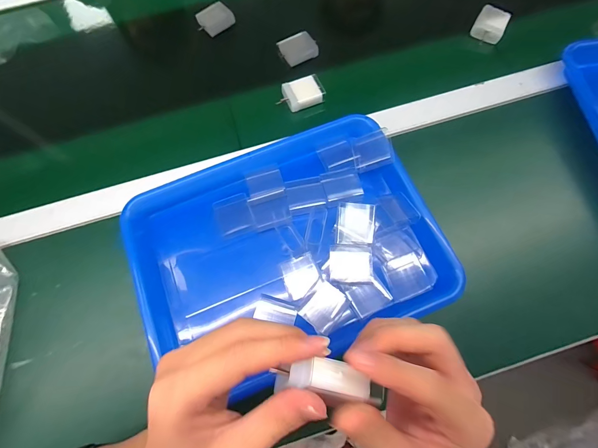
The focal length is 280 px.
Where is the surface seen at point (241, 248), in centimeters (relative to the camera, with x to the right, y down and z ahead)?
(-6.9, 3.0, 34.1)

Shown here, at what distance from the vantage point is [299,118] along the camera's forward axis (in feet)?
1.416

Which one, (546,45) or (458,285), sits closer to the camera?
(458,285)

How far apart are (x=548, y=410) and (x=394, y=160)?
1036 mm

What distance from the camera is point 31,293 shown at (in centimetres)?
33.2

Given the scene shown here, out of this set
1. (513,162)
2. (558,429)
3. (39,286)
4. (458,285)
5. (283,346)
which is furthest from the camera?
(558,429)

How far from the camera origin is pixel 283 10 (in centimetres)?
95.9

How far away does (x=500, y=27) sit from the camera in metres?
0.418

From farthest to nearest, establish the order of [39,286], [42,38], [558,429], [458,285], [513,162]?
[558,429], [42,38], [513,162], [39,286], [458,285]

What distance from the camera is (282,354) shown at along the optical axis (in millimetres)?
150

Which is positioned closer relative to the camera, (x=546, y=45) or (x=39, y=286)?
(x=39, y=286)

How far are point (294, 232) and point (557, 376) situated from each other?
3.389 ft

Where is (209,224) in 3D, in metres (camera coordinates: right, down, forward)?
(-0.107, 0.001, 0.340)

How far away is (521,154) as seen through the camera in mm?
452

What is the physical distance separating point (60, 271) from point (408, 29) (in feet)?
3.472

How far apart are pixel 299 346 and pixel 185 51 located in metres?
1.009

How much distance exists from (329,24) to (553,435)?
4.822 ft

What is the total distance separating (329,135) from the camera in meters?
0.366

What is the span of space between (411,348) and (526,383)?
103.7 cm

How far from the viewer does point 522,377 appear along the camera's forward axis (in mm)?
879

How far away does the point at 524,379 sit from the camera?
87.6cm

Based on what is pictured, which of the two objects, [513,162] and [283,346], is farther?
[513,162]

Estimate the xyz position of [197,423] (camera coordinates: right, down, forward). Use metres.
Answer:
(-0.052, 0.103, 0.147)
